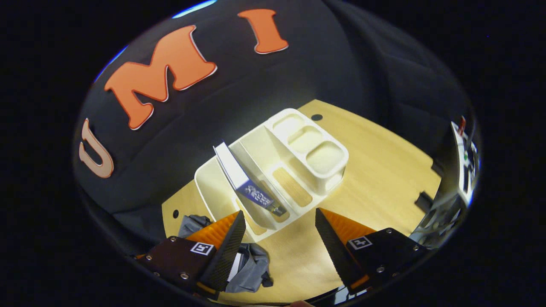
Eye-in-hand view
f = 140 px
1. Give me the direct distance from the spot at column 317, row 64 to the bookshelf at column 273, row 170.
About 0.585 m
2. Find the distance between the bookshelf at column 273, row 170 and the camera.
About 0.445 m
3. In terms of depth, which comes first from the camera: the spot at column 316, row 113 or the spot at column 263, row 181?
The spot at column 263, row 181
4. I'm checking: the spot at column 189, row 112 further than 0.6 m from the camera?
No
5. farther from camera: the spot at column 379, row 190 than the spot at column 223, row 180?
No
6. The spot at column 317, row 64 nearer to the lens than the spot at column 366, row 153?
No
7. Length of the straight line joining the spot at column 223, row 180 and the spot at column 316, row 113?
About 0.496 m
